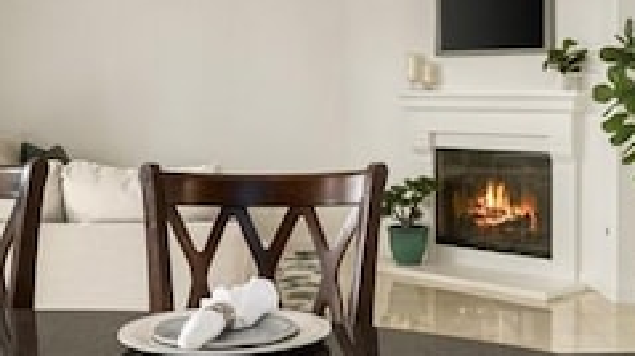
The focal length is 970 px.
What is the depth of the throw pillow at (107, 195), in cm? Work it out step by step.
Endpoints: (61, 191), (142, 192)
Real span ≈ 29.9 cm
Span in the image = √((142 − 61)² + (192 − 191)²) = 81 px
Depth = focal length × real span / span in the image = 970 × 29.9 / 81 = 358.1 cm
